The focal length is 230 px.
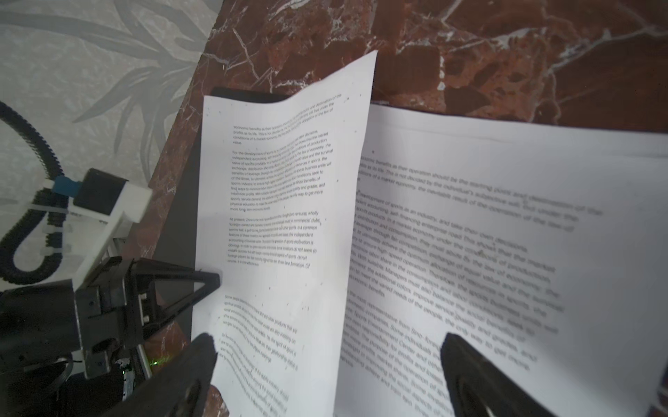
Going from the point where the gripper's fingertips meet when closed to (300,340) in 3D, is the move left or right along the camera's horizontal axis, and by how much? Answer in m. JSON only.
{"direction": "left", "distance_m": 0.019}

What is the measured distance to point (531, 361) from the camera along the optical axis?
4.85 inches

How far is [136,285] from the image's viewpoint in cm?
20.5

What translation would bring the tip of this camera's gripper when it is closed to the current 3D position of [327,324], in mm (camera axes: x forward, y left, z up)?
(84, -3, -30)

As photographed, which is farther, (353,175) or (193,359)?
(353,175)

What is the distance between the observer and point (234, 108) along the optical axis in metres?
0.296

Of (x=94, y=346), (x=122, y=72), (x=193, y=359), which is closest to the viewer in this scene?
(x=193, y=359)

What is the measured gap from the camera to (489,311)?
0.137 m

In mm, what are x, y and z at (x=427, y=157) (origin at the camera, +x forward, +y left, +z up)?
(173, -75, 36)

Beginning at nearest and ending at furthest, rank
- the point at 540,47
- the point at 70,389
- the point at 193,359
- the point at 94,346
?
the point at 193,359 < the point at 540,47 < the point at 94,346 < the point at 70,389

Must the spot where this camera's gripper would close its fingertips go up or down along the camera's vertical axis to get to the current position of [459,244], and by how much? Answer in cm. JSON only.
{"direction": "up", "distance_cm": 3.0}

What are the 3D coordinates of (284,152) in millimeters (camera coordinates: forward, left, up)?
(248, 43, 56)

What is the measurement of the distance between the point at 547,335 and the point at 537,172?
0.083 metres

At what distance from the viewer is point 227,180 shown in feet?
0.951

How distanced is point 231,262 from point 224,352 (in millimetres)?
88

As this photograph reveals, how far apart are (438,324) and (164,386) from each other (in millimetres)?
146

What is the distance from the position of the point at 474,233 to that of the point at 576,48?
0.392 ft

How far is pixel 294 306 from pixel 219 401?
0.147 m

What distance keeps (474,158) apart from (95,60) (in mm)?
593

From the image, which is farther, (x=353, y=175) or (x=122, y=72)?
(x=122, y=72)

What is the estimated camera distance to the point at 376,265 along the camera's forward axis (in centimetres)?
17.9

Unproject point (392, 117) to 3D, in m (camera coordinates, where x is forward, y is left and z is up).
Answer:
(0.191, -0.054, 0.070)

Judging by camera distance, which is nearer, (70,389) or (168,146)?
(70,389)

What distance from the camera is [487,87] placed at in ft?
0.536

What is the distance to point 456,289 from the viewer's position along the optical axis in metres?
0.148

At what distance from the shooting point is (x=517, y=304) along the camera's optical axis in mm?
130

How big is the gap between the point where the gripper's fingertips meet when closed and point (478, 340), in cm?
10.2
